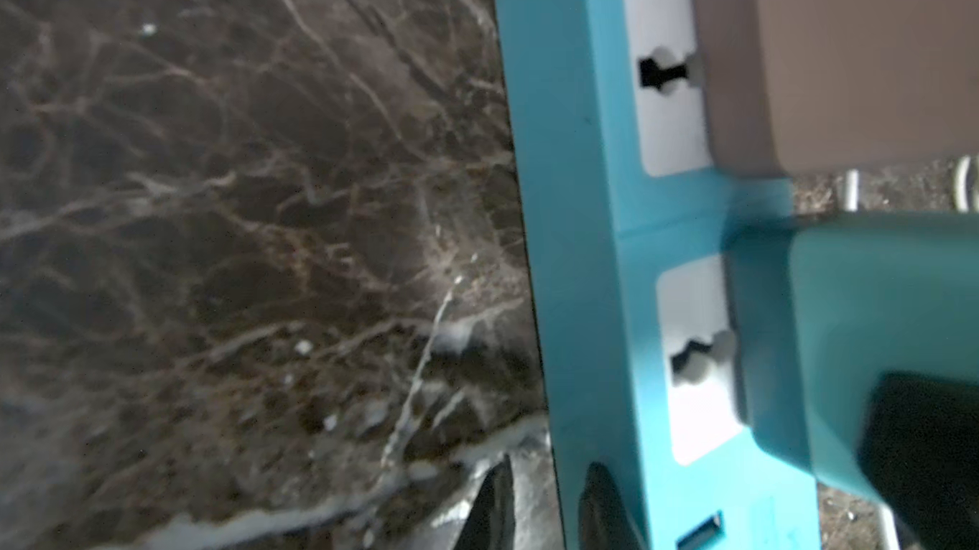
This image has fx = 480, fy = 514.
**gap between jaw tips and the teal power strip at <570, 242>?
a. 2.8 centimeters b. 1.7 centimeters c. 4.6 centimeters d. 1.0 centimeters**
c

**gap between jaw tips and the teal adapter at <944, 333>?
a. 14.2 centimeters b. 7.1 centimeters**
b

